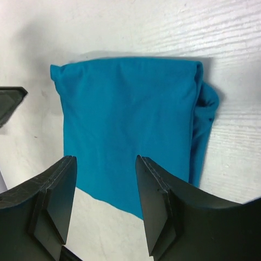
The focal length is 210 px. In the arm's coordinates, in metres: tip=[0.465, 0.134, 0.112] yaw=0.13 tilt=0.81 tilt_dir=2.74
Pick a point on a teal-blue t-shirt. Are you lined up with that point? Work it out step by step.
Teal-blue t-shirt: at (130, 120)
Spot straight below the gripper: (168, 117)
Gap right in the picture ≈ -0.048 m
Gap up in the picture ≈ -0.019 m
Picture right, in the arm's axes = (cos(yaw), sin(yaw)) = (cos(0.13), sin(0.13)) = (0.992, 0.130)
Picture up, in the arm's axes = (-sin(yaw), cos(yaw)) = (-0.130, 0.992)
Move = gap right × picture right + gap up × picture up = -0.048 × (0.992, 0.130) + (-0.019) × (-0.130, 0.992) = (-0.045, -0.025) m
Goal = tip + move = (0.465, 0.134) + (-0.045, -0.025) = (0.420, 0.109) m
Length of the move = √((-0.045)² + (-0.025)²) = 0.051 m
Lined up (within 0.02 m)? 0.051 ≥ 0.02, so no
